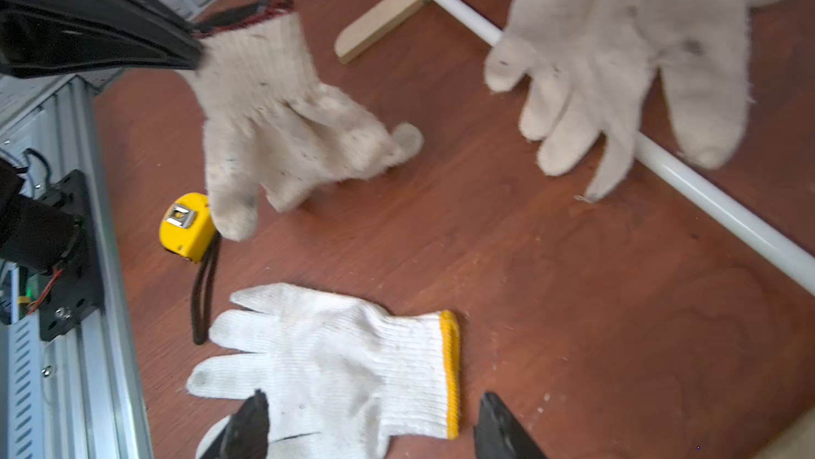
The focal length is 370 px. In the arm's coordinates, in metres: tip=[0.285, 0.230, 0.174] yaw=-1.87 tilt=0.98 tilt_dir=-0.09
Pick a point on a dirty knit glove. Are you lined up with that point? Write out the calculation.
Dirty knit glove: at (290, 136)
Spot straight below the gripper: (451, 416)
Gap right in the image ≈ -0.076 m
Gap up in the image ≈ 0.144 m
Image right, in the arm's axes = (cos(yaw), sin(yaw)) = (cos(-1.87), sin(-1.87)) = (-0.295, -0.956)
Image up, in the arm's axes = (-sin(yaw), cos(yaw)) = (0.956, -0.295)
Move = gap right × image right + gap up × image up = -0.076 × (-0.295, -0.956) + 0.144 × (0.956, -0.295) = (0.160, 0.030) m
Goal = tip + move = (0.285, 0.230) + (0.160, 0.030) = (0.445, 0.260) m
Length of the move = √(0.160² + 0.030²) = 0.163 m
Lined up (within 0.02 m)? 0.163 ≥ 0.02, so no
